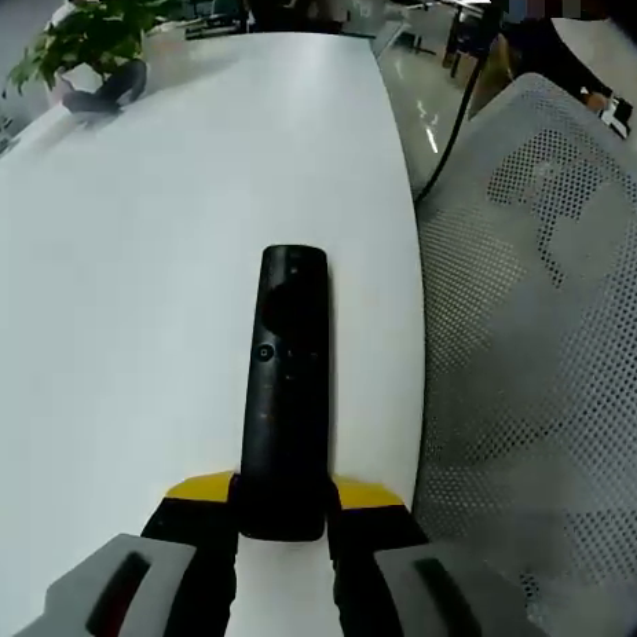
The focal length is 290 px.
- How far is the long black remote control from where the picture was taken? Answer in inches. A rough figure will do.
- 4 inches
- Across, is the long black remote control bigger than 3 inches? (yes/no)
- no
